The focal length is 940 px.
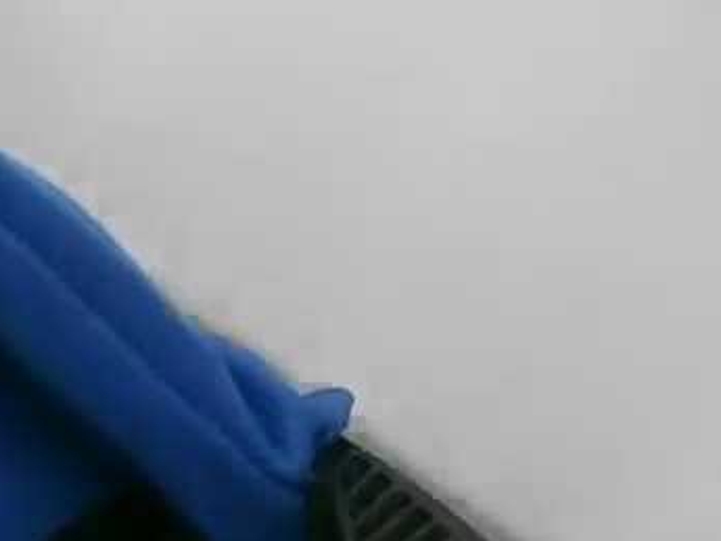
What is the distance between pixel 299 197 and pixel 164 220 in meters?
0.091

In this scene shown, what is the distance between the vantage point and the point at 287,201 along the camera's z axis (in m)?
0.610

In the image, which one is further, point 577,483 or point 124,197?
point 577,483

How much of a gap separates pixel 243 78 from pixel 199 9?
4.7 centimetres

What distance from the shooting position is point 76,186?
0.602m

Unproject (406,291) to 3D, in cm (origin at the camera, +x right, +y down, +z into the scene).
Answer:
(3.2, 1.4, 64.6)

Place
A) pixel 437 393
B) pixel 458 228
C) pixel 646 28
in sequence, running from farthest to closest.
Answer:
pixel 437 393, pixel 458 228, pixel 646 28

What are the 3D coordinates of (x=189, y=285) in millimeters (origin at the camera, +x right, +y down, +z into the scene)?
(-117, 10, 640)

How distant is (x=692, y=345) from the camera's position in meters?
0.667

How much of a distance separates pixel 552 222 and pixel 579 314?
0.076 meters

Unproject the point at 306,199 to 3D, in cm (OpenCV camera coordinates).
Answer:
(-3.5, -4.6, 60.9)

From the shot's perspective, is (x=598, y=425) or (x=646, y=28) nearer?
(x=646, y=28)

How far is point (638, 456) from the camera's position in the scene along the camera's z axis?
72.0 centimetres

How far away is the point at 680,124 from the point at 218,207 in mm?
295

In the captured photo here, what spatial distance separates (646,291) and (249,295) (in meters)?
0.272

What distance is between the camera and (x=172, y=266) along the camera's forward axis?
0.633m

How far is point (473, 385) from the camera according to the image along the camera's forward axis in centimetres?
68.7

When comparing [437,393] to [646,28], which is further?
[437,393]

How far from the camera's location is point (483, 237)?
62.5 centimetres

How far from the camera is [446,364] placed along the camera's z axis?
678 mm

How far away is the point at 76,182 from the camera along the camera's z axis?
23.67 inches

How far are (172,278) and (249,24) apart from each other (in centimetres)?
18.3

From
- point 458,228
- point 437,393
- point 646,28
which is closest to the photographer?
point 646,28
